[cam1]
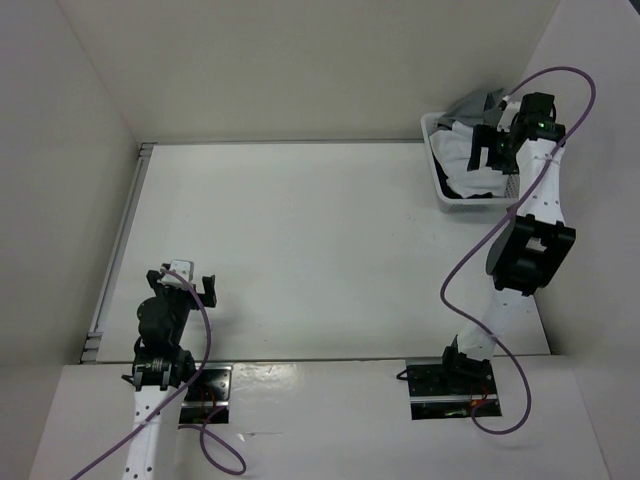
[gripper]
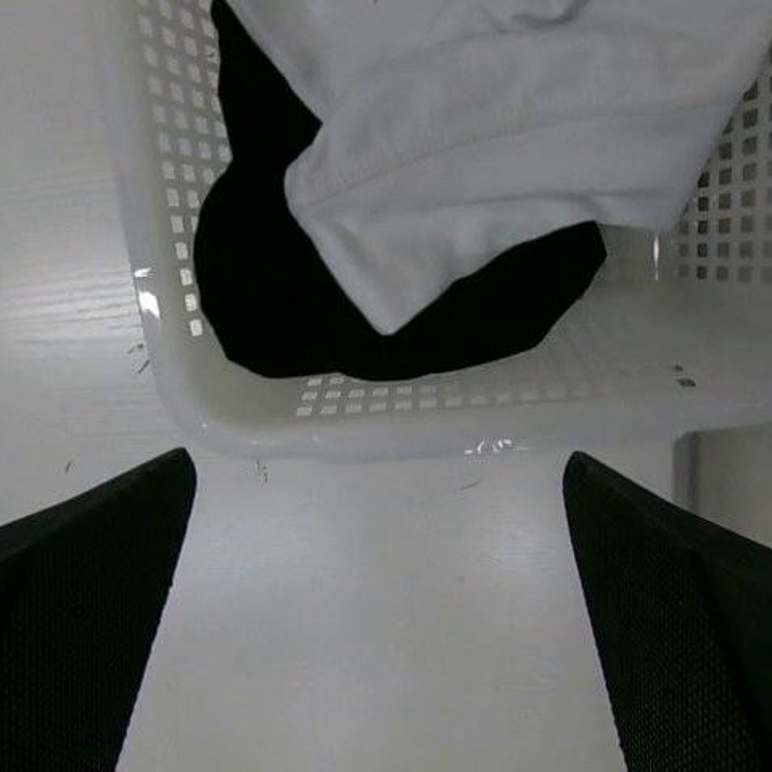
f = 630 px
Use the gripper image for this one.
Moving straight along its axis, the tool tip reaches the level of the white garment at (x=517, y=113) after 173 mm.
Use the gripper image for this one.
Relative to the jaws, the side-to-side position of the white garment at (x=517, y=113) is 52 mm right.
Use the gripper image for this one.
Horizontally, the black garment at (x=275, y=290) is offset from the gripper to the left.
